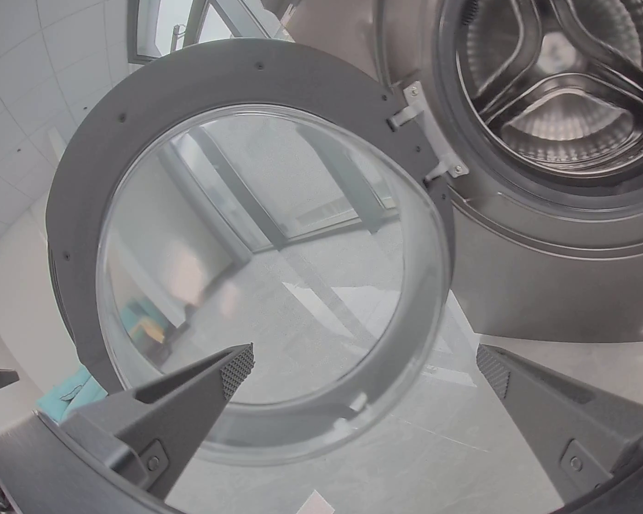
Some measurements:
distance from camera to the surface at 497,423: 0.316 meters
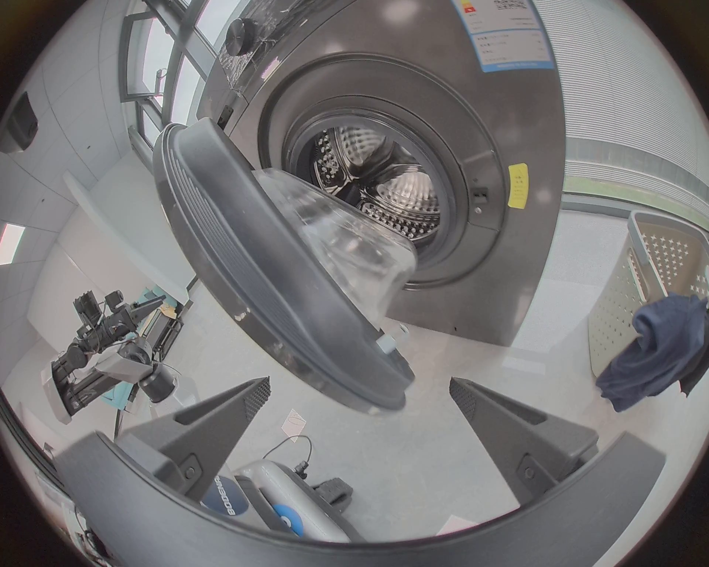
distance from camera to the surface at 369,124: 0.190 meters
